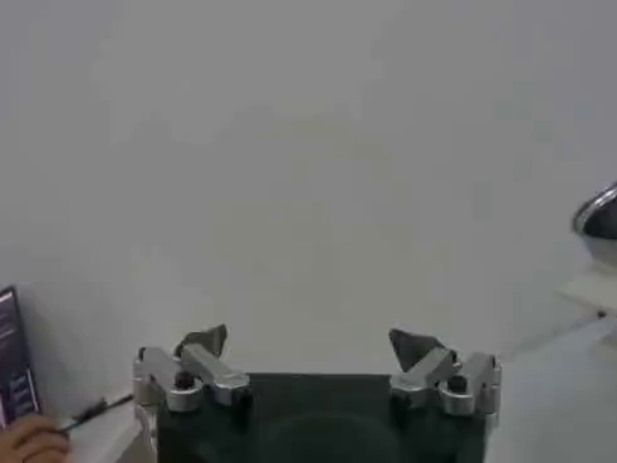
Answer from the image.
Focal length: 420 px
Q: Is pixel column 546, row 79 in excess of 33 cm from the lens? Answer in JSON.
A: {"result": true}
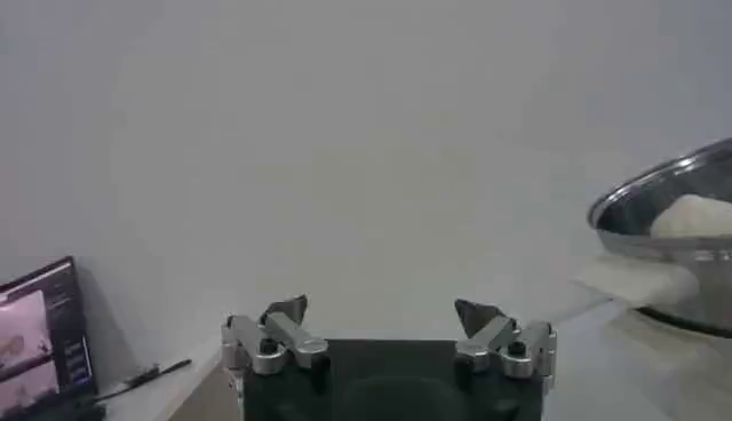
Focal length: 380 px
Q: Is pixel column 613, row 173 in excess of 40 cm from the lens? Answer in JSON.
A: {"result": true}
